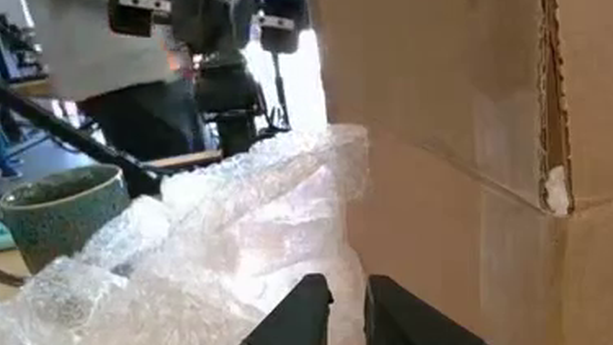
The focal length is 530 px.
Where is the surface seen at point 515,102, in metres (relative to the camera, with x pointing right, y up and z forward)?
(0.066, 0.022, 0.170)

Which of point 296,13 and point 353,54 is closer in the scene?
point 353,54

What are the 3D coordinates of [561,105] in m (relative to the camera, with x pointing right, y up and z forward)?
(0.076, 0.020, 0.159)

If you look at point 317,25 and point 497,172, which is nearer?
point 497,172

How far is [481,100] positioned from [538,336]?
8.8cm

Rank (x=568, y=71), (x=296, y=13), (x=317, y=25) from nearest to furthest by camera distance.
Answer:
(x=568, y=71), (x=317, y=25), (x=296, y=13)

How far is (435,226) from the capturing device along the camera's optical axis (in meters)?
0.239

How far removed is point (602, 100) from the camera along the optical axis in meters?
0.161

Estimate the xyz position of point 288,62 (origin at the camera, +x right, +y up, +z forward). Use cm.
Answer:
(-1.9, 11.7, 58.3)

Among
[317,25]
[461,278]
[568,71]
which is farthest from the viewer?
[317,25]

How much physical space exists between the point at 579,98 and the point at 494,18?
0.037 meters

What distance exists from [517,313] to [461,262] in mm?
35

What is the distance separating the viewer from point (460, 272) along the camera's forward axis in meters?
0.228

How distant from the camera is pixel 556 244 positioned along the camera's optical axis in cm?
16.9

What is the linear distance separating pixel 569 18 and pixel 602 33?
0.012 m

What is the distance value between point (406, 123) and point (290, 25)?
0.346 meters

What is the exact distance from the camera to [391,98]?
0.249m

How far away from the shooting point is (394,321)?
0.081 meters

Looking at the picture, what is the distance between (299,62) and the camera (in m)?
0.577

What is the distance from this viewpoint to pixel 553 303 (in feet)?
0.580

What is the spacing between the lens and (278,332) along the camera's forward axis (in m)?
0.075

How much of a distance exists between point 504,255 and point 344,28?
145 mm
